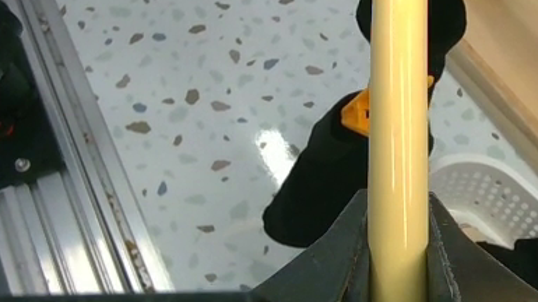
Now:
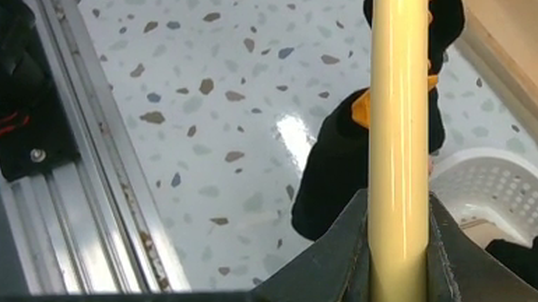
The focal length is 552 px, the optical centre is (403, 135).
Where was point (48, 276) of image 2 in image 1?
[32, 285]
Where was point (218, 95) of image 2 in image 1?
[204, 105]
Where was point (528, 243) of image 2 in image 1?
[510, 246]
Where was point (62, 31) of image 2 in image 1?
[46, 43]
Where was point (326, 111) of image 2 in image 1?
[312, 119]
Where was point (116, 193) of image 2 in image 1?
[101, 202]
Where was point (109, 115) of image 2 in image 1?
[95, 125]
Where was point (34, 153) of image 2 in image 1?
[18, 162]
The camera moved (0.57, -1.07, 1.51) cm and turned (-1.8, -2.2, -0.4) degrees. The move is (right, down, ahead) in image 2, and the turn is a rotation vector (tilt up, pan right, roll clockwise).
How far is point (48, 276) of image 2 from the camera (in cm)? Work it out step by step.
In image 1: (32, 285)
Lens distortion: too large to triangulate
Depth ≈ 51.0 cm
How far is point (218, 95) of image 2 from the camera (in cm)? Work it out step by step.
In image 1: (204, 105)
Lens distortion: small
Corrected for the turn = (204, 105) rotated by (1.8, 2.2, 0.4) degrees = (227, 87)
Shift in x = 227 - 218 = 9 px, too small to triangulate
Depth ≈ 62.1 cm
